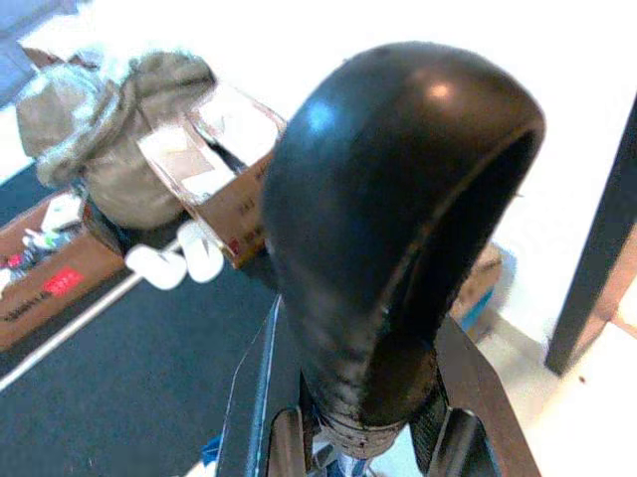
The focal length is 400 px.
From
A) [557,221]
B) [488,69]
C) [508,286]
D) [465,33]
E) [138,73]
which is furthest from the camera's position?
[138,73]

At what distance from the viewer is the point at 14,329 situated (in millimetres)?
1150

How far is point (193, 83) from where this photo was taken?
108.6 centimetres

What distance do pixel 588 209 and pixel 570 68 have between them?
0.171 m

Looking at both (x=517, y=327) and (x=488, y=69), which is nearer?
(x=488, y=69)

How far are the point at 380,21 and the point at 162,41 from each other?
856 mm

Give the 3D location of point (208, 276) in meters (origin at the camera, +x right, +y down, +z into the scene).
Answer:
(-0.306, 0.111, 1.087)

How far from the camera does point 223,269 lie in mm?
1089

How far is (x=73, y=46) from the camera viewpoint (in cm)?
119.4

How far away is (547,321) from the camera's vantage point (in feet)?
2.204

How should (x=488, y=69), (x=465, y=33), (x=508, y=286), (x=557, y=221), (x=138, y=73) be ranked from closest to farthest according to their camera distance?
1. (x=488, y=69)
2. (x=465, y=33)
3. (x=557, y=221)
4. (x=508, y=286)
5. (x=138, y=73)

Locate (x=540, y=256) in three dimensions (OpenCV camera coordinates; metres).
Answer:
(0.309, 0.030, 0.564)

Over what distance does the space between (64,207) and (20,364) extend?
1.516 ft

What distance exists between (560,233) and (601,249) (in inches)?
1.93

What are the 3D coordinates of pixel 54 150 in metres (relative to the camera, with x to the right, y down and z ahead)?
(-0.694, -0.222, 1.032)

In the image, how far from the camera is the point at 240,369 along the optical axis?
0.075 metres

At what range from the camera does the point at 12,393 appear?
3.543 feet

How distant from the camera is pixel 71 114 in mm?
1071

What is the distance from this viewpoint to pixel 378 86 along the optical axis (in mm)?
50

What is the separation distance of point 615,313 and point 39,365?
54.93 inches

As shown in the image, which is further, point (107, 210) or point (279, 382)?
point (107, 210)

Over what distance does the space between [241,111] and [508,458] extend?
1.007 meters

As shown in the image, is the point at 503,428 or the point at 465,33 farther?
the point at 465,33
